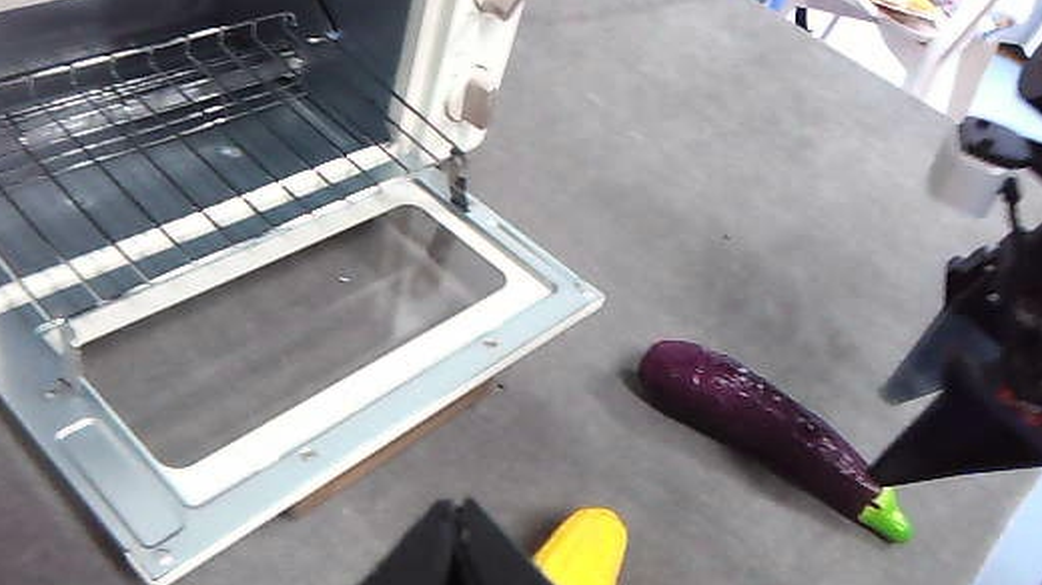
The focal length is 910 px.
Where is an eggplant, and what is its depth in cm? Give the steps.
Pixel: (694, 385)
Opposite edges: (644, 354), (896, 499)
Size in the image = sqrt((896 - 644)^2 + (499 - 354)^2) = 291 px
True size ≈ 15.4 cm
Depth = focal length * true size / size in the image = 910 * 15.4 / 291 = 48.2 cm
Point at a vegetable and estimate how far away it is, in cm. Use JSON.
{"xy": [580, 557], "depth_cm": 40.6}
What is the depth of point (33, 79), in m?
0.567
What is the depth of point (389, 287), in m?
0.555
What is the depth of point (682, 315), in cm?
59.6
